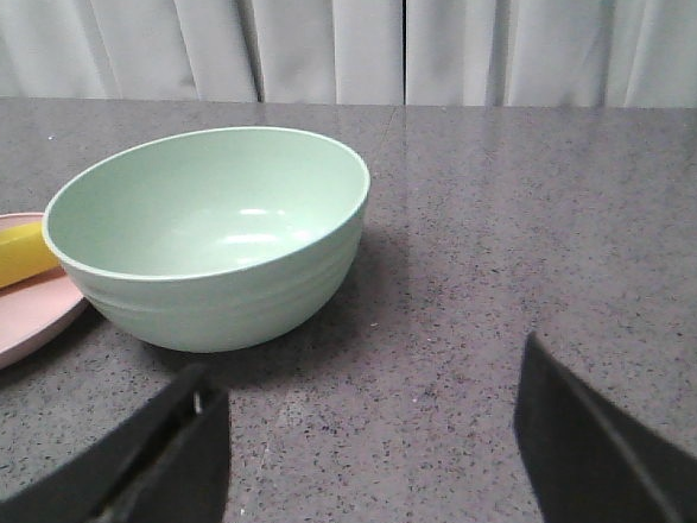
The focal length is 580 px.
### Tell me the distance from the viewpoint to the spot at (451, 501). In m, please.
About 0.293 metres from the camera.

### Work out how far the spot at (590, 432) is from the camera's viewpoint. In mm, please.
84 millimetres, roughly.

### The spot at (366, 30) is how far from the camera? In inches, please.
Somewhere near 28.0 inches.

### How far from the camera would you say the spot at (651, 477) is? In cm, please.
Maybe 7.2 centimetres.

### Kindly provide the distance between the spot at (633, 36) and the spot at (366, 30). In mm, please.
Around 310 millimetres, point to point.

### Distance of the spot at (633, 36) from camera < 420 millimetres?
no

